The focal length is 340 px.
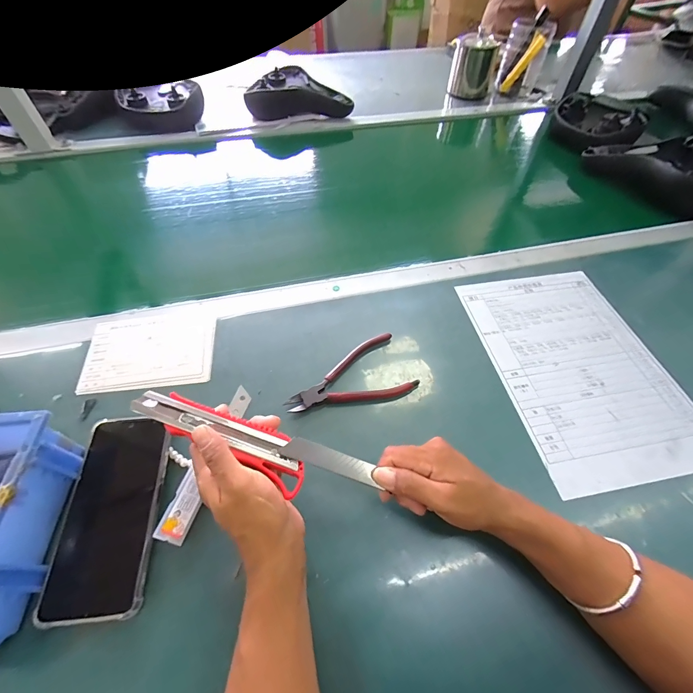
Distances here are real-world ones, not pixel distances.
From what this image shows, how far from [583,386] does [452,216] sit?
1012 millimetres

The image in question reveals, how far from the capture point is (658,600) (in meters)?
0.239

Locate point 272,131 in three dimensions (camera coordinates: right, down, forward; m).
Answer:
(-0.185, -0.535, 0.842)

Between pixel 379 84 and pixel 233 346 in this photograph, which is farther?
pixel 379 84

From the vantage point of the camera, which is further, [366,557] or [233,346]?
[233,346]

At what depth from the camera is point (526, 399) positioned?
39.4 centimetres

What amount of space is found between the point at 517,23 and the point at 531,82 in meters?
0.141

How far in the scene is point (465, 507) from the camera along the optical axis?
0.259 metres

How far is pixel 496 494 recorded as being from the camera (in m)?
0.268

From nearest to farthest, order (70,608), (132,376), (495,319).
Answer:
(70,608)
(132,376)
(495,319)

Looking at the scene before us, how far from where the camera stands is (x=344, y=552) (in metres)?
0.305

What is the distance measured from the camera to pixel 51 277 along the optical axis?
6.267ft

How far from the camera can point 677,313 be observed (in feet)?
2.155

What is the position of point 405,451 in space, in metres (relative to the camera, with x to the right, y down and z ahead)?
(0.050, 0.089, 0.287)

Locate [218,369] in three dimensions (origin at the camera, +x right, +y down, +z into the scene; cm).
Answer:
(-15.5, 2.8, 41.0)

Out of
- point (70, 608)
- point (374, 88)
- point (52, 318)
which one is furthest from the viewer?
point (52, 318)

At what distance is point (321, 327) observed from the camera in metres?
0.455

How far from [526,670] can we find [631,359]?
1.200ft

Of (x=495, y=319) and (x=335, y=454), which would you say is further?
(x=495, y=319)

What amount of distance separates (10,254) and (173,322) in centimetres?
194.7

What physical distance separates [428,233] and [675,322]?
83.5 cm

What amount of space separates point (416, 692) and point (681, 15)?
7.119 feet

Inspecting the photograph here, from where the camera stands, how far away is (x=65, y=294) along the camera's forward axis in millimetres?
1976
